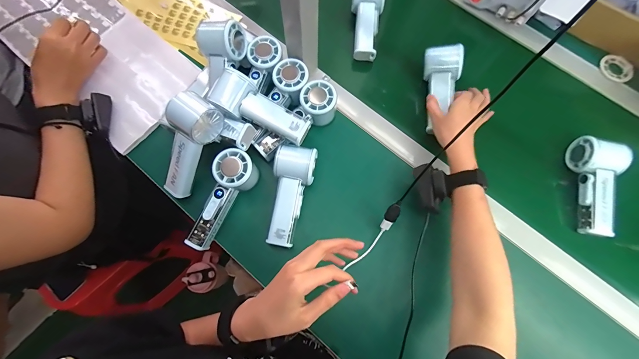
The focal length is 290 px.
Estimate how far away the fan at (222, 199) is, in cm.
43.8
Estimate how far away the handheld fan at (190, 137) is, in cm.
41.8
